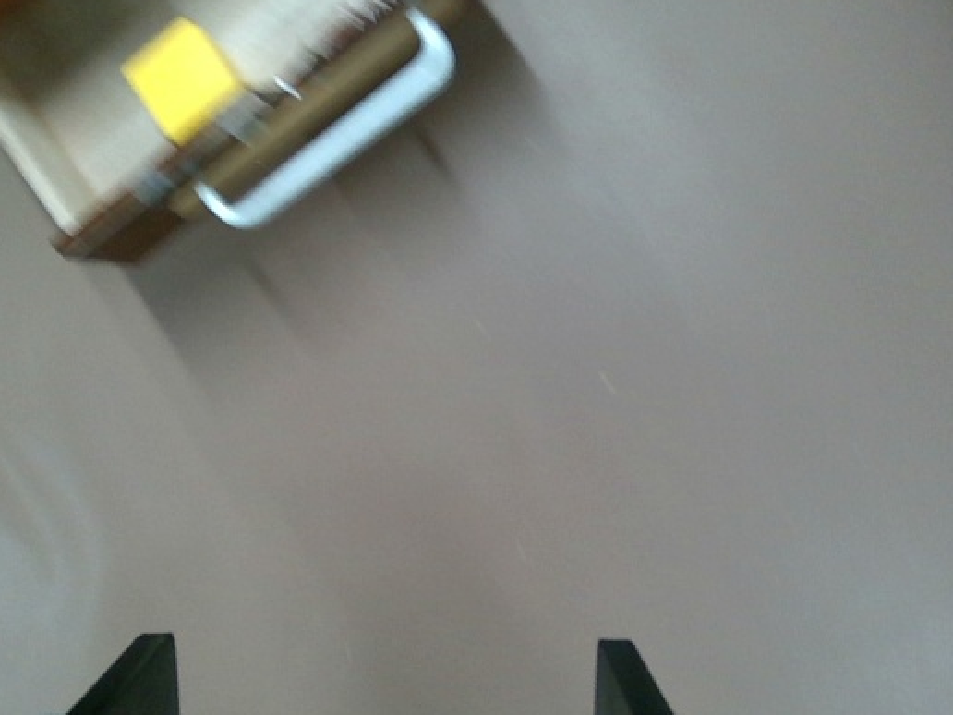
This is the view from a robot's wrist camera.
How far is it from the fingertips to the white bar handle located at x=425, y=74? Measure in inches. Answer in a sentence.
Measured from the fingertips, the white bar handle is 13.4 inches away.
what sideways move puts the gripper in line with the yellow block? Measure in inches. Answer in a sentence.
The left-right offset of the yellow block with respect to the end effector is 5.2 inches to the left.
What advance is still needed to bring the fingertips level with the yellow block? Measure in inches. Answer in a sentence.
For the fingertips to be even with the yellow block, the arm must advance 10.5 inches.
vertical offset of the yellow block from the tool axis in the tool frame? Measure in inches. Answer in a sentence.
To line the gripper up with the yellow block in its own frame, it must move 8.3 inches up.
